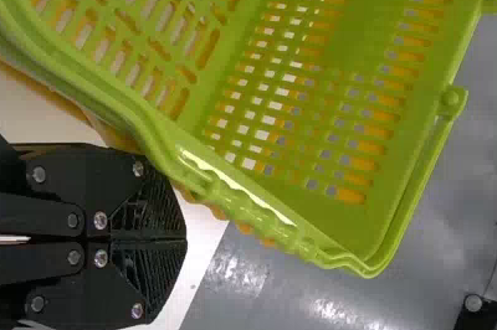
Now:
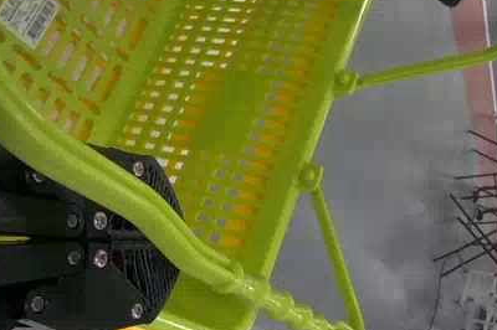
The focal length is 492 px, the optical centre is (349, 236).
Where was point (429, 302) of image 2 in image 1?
[487, 265]
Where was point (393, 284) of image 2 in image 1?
[453, 244]
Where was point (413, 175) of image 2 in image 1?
[485, 133]
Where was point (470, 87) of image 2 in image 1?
out of view
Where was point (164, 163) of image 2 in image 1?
[295, 84]
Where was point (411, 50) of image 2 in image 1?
out of view
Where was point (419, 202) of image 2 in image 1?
[488, 162]
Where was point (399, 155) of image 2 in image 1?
[473, 111]
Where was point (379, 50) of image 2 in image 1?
out of view
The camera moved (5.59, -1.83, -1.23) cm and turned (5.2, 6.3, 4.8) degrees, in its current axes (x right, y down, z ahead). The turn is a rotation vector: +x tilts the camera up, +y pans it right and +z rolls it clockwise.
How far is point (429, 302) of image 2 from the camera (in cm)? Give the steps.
Match in image 1: (487, 265)
Lens distortion: small
With the camera's turn undone = (487, 265) rotated by (-5.2, -6.3, -4.8) degrees = (435, 300)
Disparity in x = 435 - 429 = 6 px, too small to triangulate
Depth by eye ≈ 466.0 cm
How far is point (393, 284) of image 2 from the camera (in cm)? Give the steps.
Match in image 1: (453, 244)
Lens distortion: small
With the camera's turn undone = (453, 244) rotated by (-5.2, -6.3, -4.8) degrees = (400, 282)
Disparity in x = 400 - 393 = 7 px, too small to triangulate
Depth by eye ≈ 359.0 cm
